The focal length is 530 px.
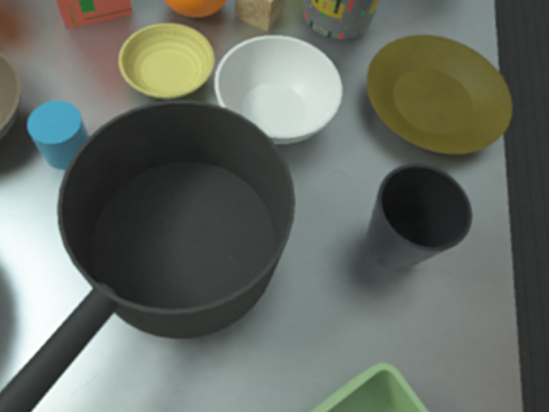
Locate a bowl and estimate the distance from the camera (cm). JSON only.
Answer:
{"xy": [166, 60], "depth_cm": 54.1}

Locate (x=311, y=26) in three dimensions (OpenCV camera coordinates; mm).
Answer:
(42, -202, 578)

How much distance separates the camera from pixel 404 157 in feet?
1.723

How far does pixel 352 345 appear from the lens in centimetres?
44.3

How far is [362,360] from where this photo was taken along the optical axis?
1.441ft

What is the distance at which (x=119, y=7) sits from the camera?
552mm

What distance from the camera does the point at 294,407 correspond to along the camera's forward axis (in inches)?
16.49

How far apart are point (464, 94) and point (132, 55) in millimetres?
354

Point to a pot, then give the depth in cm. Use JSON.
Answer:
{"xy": [153, 242], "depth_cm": 45.7}

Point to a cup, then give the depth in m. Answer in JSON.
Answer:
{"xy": [416, 216], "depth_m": 0.478}

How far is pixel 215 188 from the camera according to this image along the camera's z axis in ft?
1.591

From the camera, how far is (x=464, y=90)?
22.21 inches

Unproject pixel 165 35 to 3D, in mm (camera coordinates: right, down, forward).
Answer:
(-116, -181, 543)

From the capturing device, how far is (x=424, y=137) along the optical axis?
52.3 centimetres
